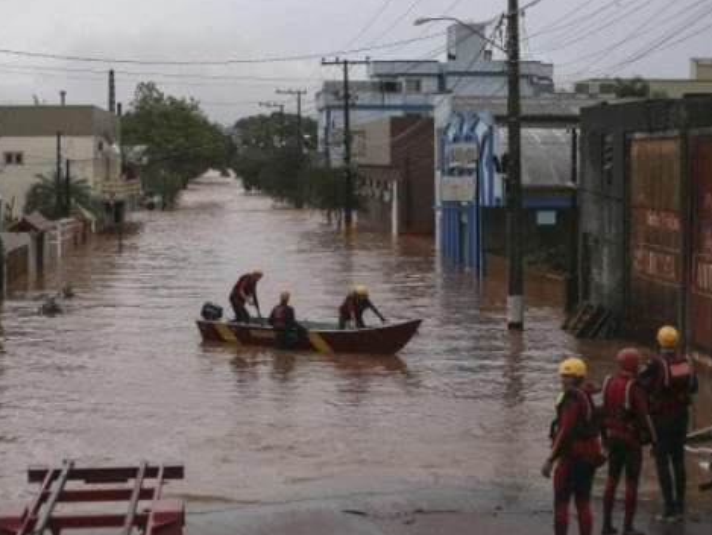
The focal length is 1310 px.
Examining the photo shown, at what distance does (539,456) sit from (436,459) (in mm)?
1306

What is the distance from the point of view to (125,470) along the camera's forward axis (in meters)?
11.2

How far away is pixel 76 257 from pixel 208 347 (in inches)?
1039

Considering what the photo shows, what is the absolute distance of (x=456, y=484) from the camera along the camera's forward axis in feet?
48.8

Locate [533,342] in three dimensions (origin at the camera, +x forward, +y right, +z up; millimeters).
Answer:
(28457, 3832, -1620)

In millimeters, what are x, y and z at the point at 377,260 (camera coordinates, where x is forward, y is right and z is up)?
(51761, 838, 271)

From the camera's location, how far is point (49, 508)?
32.6 ft

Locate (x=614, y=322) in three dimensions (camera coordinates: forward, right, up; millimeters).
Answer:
(28460, 5560, -1191)

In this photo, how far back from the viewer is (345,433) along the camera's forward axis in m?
18.0

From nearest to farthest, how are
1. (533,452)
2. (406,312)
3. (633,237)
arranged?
(533,452) → (633,237) → (406,312)

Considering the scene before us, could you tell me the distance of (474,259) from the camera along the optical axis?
4706cm

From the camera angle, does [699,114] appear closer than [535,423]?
No

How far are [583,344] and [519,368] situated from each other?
367 cm

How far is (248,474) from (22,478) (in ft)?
8.71

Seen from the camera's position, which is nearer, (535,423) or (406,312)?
(535,423)

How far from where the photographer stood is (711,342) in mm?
22472

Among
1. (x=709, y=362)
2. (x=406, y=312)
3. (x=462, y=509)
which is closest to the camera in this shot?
(x=462, y=509)

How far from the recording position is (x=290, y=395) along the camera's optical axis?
21.4m

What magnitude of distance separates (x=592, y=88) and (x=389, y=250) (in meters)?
22.3

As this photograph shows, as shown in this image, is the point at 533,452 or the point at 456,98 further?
the point at 456,98

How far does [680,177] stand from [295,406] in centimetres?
854

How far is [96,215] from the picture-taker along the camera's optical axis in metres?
67.3

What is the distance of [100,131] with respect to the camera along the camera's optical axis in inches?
2993
